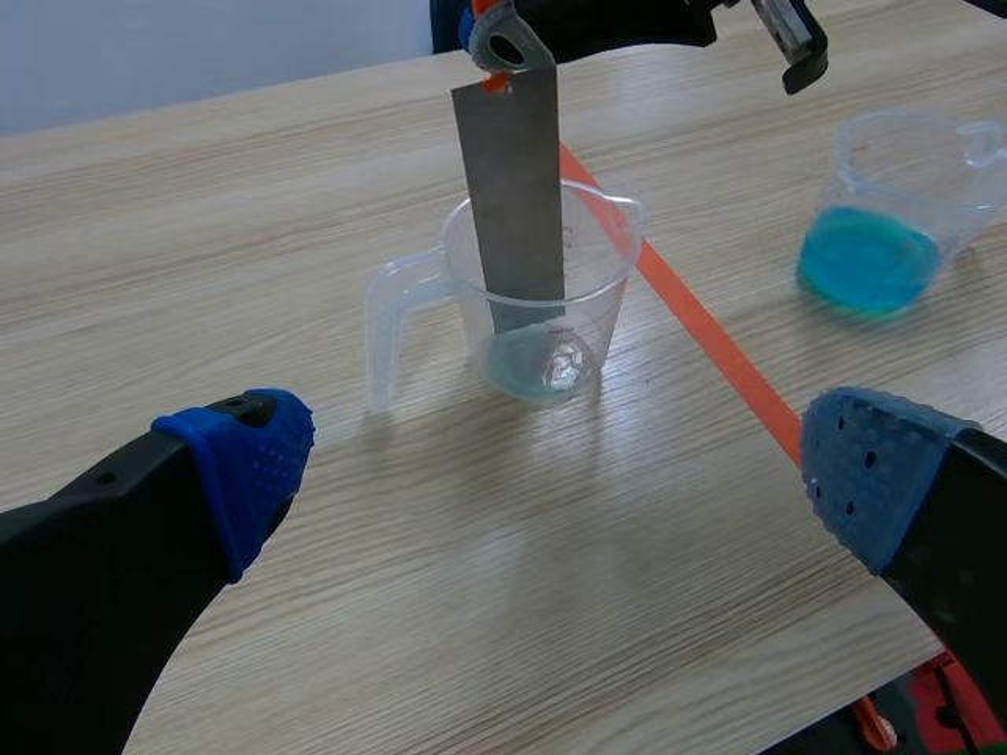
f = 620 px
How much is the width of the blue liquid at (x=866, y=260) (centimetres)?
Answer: 7.4
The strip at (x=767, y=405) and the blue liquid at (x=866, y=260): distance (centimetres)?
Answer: 10.6
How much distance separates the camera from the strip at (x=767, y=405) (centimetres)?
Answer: 34.3
